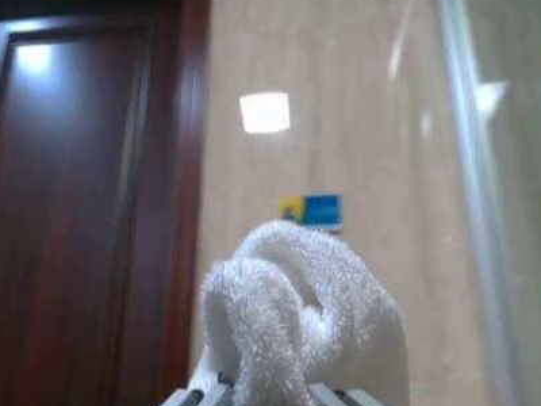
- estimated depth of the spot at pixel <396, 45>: 106.0 centimeters
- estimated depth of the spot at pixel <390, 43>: 106.5 centimeters
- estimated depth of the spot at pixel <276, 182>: 97.1 centimeters
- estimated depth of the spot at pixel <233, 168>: 99.4 centimeters
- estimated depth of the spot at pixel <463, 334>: 81.3 centimeters
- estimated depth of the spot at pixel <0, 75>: 118.4 centimeters
